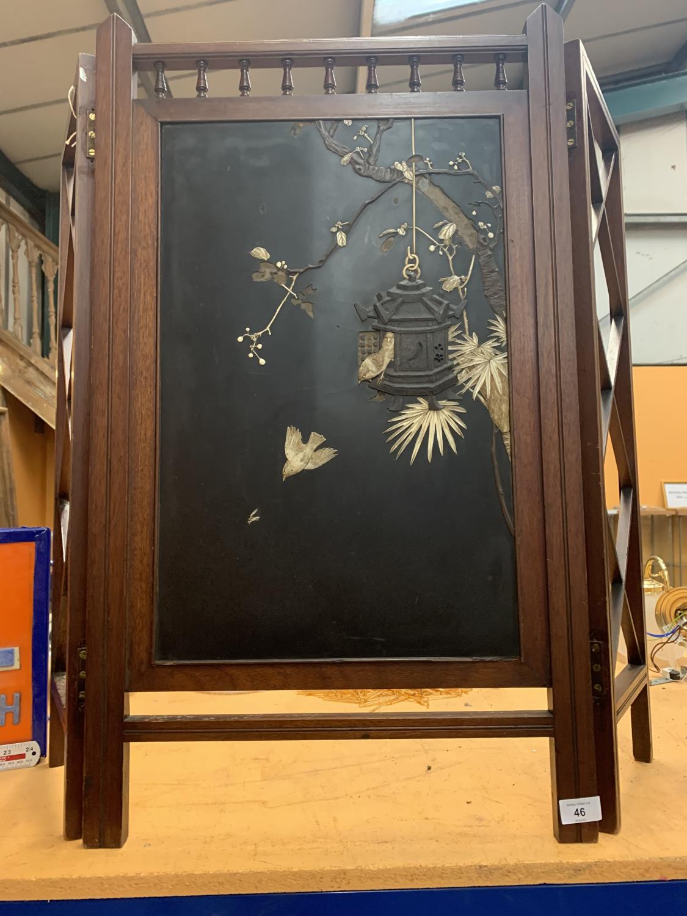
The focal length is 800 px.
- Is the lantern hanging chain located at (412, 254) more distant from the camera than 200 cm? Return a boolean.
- False
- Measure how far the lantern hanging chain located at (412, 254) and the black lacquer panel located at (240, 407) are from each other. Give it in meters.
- 0.230 m
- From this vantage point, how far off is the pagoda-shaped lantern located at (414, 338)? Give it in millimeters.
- 797 mm
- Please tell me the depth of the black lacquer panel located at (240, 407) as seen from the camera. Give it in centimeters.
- 79.4 cm
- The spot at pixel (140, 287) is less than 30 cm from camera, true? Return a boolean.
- False
